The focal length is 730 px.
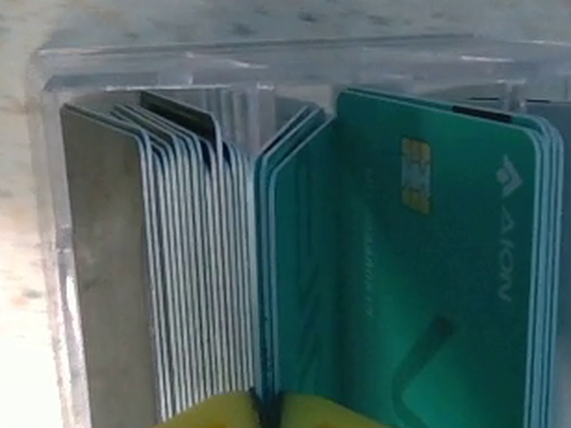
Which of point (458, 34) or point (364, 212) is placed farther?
point (458, 34)

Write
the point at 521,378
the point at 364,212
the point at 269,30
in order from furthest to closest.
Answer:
1. the point at 269,30
2. the point at 364,212
3. the point at 521,378

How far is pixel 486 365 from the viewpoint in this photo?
9.6cm

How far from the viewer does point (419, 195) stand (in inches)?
4.14

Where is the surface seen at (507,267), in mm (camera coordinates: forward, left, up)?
(91, -27, -6)

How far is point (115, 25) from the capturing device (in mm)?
147

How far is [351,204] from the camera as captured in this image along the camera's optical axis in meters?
0.123

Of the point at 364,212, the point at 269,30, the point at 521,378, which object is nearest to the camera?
the point at 521,378

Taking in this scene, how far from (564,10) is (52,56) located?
0.349ft

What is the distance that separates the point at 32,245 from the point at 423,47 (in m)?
0.095

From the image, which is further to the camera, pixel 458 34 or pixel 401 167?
pixel 458 34

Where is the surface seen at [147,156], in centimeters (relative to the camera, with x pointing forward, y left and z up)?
(9.5, 1.8, 0.8)

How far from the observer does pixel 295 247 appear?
9.9 centimetres

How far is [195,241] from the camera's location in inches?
3.76

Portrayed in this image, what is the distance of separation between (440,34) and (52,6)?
0.080 m

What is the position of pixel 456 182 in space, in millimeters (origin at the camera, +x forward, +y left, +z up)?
(97, -23, 4)

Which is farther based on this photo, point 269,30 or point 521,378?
point 269,30

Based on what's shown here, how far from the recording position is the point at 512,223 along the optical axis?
0.089 m

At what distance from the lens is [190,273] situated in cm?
9.7

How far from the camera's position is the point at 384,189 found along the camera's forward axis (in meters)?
0.114

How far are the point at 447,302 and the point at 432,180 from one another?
1.7cm

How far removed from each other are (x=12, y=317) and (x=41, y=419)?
0.085 ft
